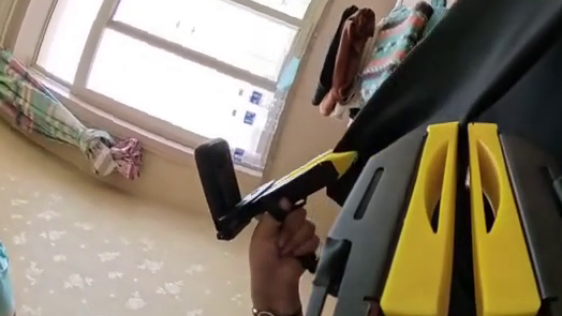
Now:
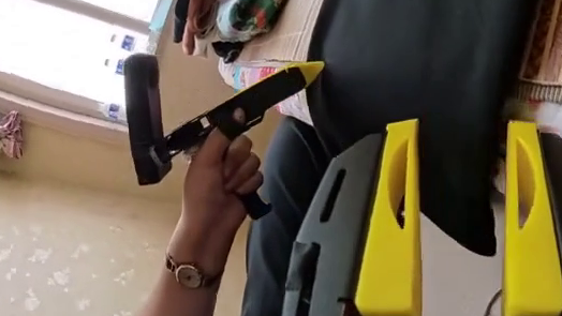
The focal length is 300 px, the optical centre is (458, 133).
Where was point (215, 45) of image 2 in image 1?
[351, 110]
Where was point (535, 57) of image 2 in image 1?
out of view
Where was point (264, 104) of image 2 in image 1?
moved
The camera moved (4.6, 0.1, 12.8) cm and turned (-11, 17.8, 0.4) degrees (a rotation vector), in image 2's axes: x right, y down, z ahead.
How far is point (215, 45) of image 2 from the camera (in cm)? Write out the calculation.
In image 1: (351, 110)
Lens distortion: too large to triangulate
Depth ~ 65.3 cm
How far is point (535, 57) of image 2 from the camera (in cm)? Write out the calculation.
In image 1: out of view, so can't triangulate
Depth ~ 16.7 cm
